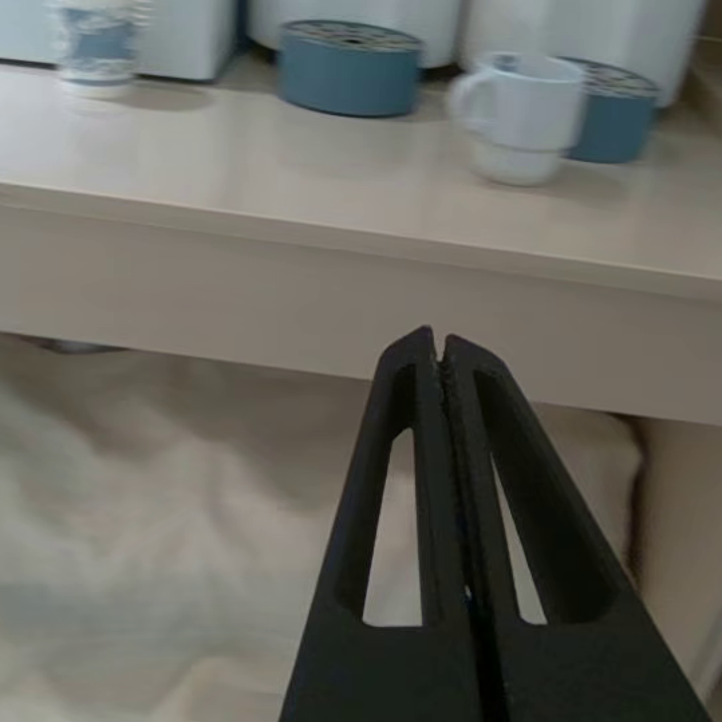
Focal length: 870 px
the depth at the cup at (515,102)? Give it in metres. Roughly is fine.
0.55 m.
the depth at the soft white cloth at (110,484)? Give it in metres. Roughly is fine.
0.78 m.
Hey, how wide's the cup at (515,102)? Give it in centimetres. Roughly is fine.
9 cm.
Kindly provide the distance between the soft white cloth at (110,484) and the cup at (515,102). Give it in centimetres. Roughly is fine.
47 cm.
